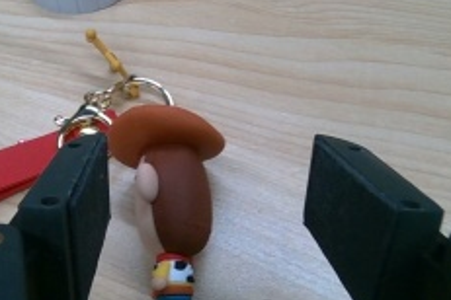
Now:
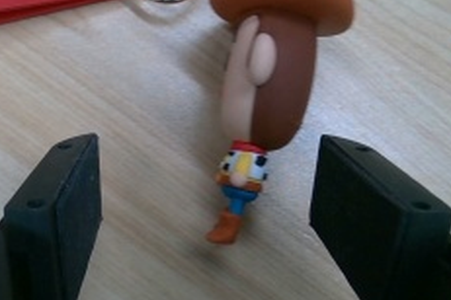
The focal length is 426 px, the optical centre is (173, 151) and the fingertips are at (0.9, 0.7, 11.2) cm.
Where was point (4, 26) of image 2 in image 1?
out of view
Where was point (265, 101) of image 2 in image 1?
[162, 213]
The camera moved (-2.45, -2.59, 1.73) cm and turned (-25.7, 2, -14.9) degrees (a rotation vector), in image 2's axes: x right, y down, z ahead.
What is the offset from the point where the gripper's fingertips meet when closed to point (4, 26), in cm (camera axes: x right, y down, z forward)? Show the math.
In image 1: out of view, so can't triangulate
Estimated depth ≈ 12.2 cm
Right of the camera = (x − centre x) × depth / focal length = (4 − 173) × 12.2 / 426 = -4.8 cm
Down from the camera = (y − centre y) × depth / focal length = (26 − 151) × 12.2 / 426 = -3.6 cm
From the fingertips = (right, down, depth) − fingertips = (-4.8, -3.6, 12.2) − (0.9, 0.7, 11.2) = (-5.7, -4.3, 1.0) cm
Between the fingers? no
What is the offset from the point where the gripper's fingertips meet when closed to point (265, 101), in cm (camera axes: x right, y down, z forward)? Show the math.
In image 1: (162, 213)
Lens distortion: small
Without the rotation = (162, 213) rotated by (25.7, -2, 14.9) degrees = (156, 12)
Parallax in x = 156 − 265 = -109 px
Pixels from centre = 156 − 173 = -17 px
Depth = (focal length × move right − pixels from centre × move ahead) / parallax = (426 × (-2.45) − (-17) × 1.73) / (-109) = (-1043.7 − (-29.41)) / (-109) = -1014.29 / (-109) = 9.3 cm
Right of the camera = (x − centre x) × depth / focal length = (265 − 173) × 9.3 / 426 = 2.0 cm
Down from the camera = (y − centre y) × depth / focal length = (101 − 151) × 9.3 / 426 = -1.1 cm
From the fingertips = (right, down, depth) − fingertips = (2.0, -1.1, 9.3) − (0.9, 0.7, 11.2) = (1.1, -1.8, -1.9) cm
Between the fingers? no
